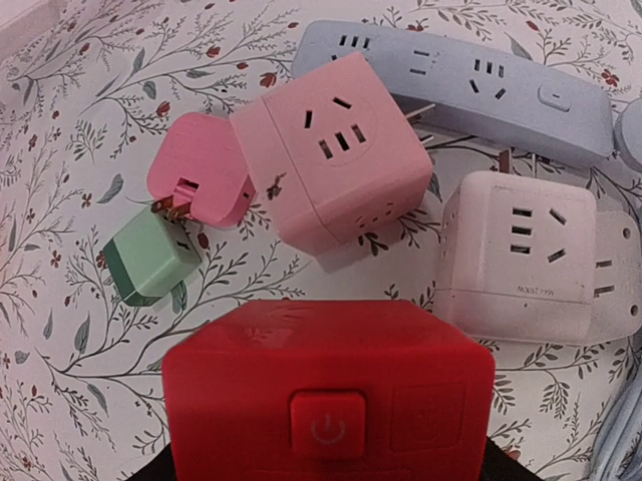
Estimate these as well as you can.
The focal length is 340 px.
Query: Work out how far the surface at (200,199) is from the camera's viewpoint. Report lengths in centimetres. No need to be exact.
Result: 17
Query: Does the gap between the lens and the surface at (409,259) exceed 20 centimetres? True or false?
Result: False
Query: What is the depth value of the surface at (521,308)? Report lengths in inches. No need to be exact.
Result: 4
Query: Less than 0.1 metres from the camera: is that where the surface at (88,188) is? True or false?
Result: False
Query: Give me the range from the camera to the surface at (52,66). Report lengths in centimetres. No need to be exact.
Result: 26
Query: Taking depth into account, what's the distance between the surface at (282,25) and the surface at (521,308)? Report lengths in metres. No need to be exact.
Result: 0.22
